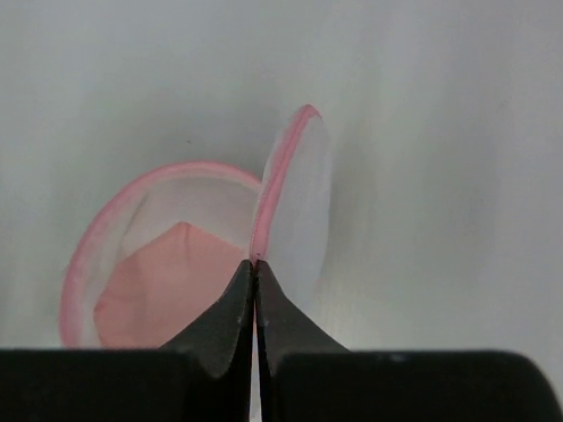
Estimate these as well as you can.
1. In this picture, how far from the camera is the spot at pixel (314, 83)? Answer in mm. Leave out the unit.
400
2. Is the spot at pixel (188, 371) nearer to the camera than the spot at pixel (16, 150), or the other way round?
spot at pixel (188, 371)
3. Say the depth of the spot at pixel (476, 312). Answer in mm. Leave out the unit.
387
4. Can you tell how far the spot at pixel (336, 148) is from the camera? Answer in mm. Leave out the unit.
395
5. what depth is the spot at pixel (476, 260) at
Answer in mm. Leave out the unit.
391
